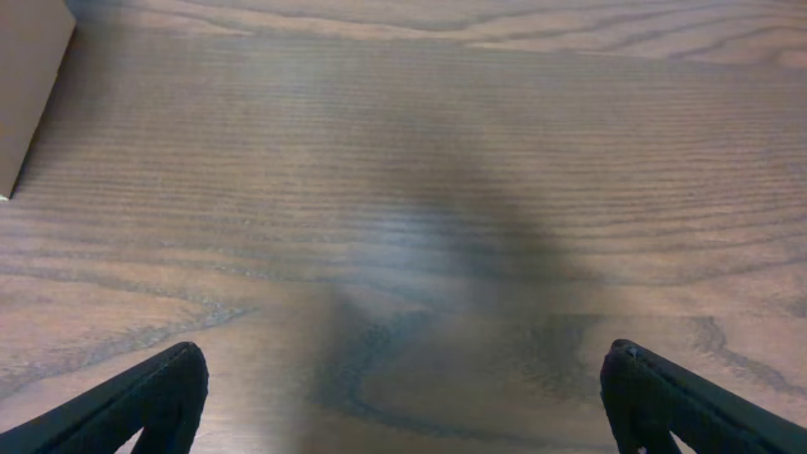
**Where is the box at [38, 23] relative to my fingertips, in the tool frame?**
19.7 centimeters left, 7.9 centimeters up, 17.3 centimeters forward

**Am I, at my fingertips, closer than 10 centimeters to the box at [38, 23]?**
nope

